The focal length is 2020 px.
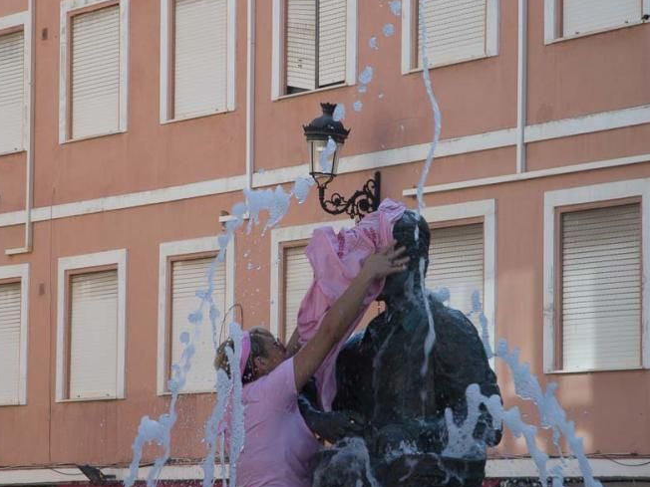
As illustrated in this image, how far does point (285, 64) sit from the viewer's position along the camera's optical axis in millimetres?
22842

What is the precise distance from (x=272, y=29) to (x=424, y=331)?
1532 cm

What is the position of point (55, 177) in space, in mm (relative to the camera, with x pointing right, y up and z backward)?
(-3441, 839, -25844)

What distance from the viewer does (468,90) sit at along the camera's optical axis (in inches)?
813

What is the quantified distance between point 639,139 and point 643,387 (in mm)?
2333

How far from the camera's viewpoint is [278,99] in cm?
2271

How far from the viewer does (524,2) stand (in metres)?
20.1

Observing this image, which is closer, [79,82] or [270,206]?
[270,206]

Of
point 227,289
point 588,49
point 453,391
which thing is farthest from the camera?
point 227,289

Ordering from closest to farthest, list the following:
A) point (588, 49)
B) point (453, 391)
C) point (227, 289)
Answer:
point (453, 391)
point (588, 49)
point (227, 289)

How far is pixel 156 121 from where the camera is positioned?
24392 millimetres

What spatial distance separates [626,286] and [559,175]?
1.34 meters

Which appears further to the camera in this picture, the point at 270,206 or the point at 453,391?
the point at 270,206

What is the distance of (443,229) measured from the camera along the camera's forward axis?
824 inches

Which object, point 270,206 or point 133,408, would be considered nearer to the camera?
point 270,206

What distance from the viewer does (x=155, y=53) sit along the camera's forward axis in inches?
965

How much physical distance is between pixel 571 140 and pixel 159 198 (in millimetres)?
6432

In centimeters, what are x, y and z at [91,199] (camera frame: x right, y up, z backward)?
(-292, 55, -2527)

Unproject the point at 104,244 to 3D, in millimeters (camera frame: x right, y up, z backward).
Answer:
(-2729, -13, -25005)

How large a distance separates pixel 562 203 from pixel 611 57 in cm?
149

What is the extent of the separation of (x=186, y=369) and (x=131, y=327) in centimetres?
144

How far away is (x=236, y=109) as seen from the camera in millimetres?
23298

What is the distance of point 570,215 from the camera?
19.6 meters
